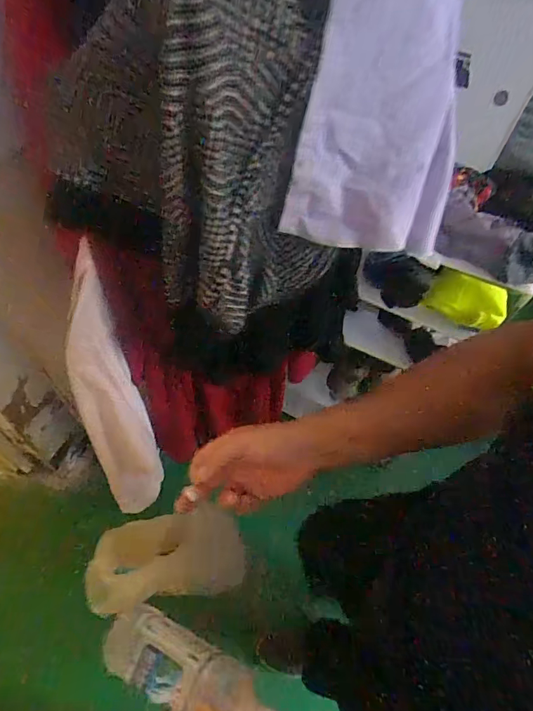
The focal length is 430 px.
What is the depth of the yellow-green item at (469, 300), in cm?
93.2
